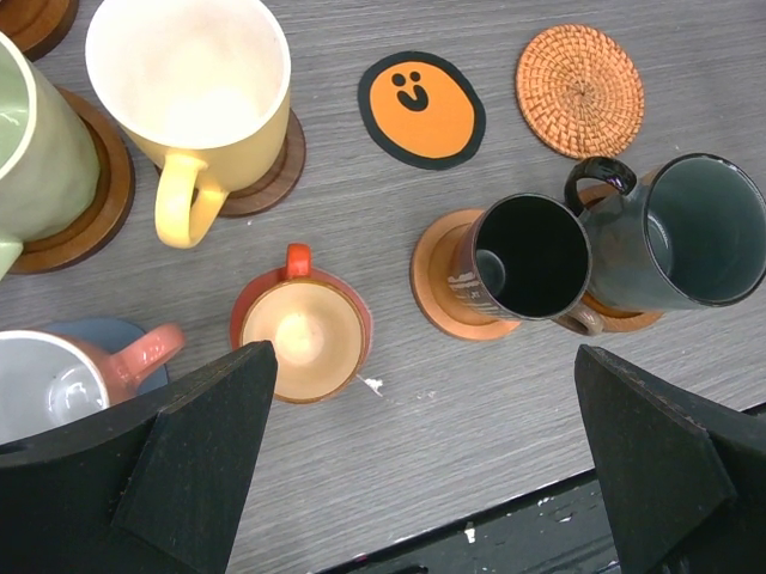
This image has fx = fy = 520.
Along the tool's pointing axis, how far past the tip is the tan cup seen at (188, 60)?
Moving straight along its axis, the tool tip reaches the level of the tan cup seen at (188, 60) after 17.1 centimeters.

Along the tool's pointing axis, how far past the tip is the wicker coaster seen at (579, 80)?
Moving straight along its axis, the tool tip reaches the level of the wicker coaster seen at (579, 80) after 28.7 centimeters.

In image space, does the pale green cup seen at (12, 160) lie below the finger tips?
No.

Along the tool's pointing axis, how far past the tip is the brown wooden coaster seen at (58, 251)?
Moving straight along its axis, the tool tip reaches the level of the brown wooden coaster seen at (58, 251) after 11.6 centimeters.

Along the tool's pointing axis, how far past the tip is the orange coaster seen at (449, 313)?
Moving straight along its axis, the tool tip reaches the level of the orange coaster seen at (449, 313) after 12.3 centimeters.

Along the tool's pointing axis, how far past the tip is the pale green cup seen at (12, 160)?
Moving straight along its axis, the tool tip reaches the level of the pale green cup seen at (12, 160) after 9.0 centimeters.

